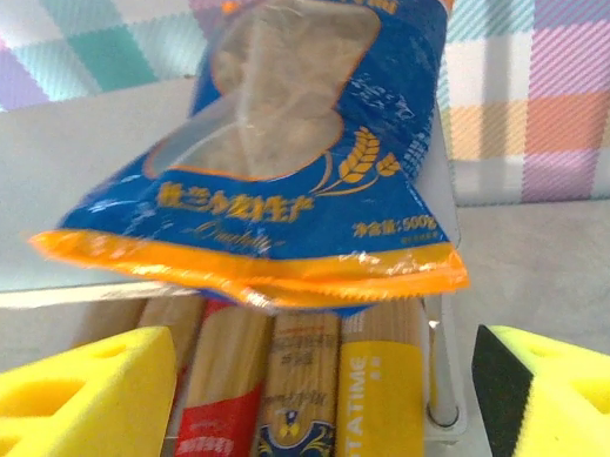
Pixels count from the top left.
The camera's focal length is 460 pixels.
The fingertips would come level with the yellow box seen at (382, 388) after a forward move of 224 millimetres.
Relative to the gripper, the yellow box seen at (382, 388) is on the right.
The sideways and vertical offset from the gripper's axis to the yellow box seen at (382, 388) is 56 millimetres right and 286 millimetres down.
